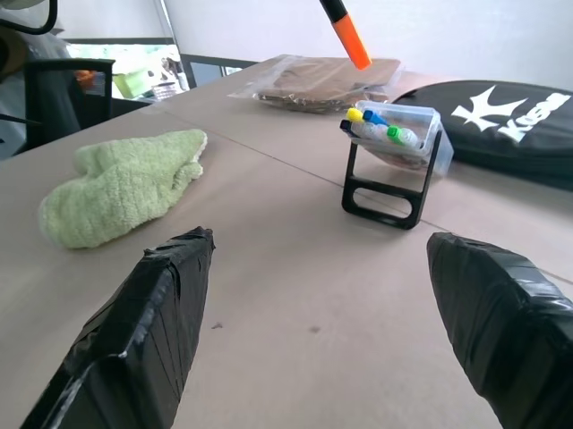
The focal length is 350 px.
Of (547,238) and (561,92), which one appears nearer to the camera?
(547,238)

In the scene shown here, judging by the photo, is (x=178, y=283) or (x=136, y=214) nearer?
(x=178, y=283)

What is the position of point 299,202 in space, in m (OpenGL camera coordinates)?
(0.017, 0.012, -0.350)

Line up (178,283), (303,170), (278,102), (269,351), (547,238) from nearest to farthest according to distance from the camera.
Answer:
1. (178,283)
2. (269,351)
3. (547,238)
4. (303,170)
5. (278,102)

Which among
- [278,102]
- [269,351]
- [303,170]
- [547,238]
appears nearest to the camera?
[269,351]

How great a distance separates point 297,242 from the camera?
0.303 meters

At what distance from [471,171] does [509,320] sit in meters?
0.364

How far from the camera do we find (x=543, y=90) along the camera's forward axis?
0.447m

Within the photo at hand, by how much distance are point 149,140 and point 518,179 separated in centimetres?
40.9

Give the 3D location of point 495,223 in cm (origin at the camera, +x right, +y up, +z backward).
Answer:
(18.8, -0.8, -30.7)

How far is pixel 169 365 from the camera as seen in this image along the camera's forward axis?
6.8 cm

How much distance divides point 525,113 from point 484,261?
0.428 metres

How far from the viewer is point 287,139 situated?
0.474m

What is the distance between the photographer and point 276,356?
0.725 feet

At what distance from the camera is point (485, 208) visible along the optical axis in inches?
12.79

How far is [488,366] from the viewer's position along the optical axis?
70 mm

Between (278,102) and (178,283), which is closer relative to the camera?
(178,283)

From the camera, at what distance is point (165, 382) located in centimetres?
6.6

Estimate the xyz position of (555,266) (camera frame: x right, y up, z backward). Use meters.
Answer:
(0.206, -0.040, -0.262)

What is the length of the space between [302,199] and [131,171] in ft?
0.574

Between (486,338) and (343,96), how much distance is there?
498 mm

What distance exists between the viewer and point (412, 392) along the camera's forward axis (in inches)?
7.33

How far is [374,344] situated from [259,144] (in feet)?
1.055
